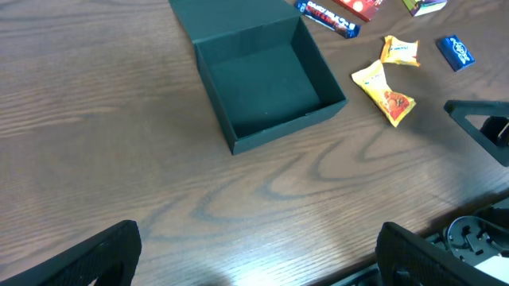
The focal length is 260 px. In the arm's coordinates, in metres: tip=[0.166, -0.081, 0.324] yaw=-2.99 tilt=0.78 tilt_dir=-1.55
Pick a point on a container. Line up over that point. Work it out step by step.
Container: at (270, 79)
Going straight down, the gripper lands at: (228, 228)
Offset right in the image ≈ 0.069 m
Offset up in the image ≈ 0.274 m
Image right, in the arm's axes = (cos(yaw), sin(yaw)) = (cos(-2.99), sin(-2.99)) = (-0.989, -0.151)
Image up, in the arm's axes = (-sin(yaw), cos(yaw)) = (0.151, -0.989)
Move = offset right × image right + offset up × image up = 0.069 × (-0.989, -0.151) + 0.274 × (0.151, -0.989) = (-0.027, -0.281) m
New position = tip + move = (0.166, -0.081) + (-0.027, -0.281) = (0.139, -0.362) m
Distance to move = √((-0.027)² + (-0.281)²) = 0.282 m
Lined up already (within 0.02 m)? 0.282 ≥ 0.02, so no
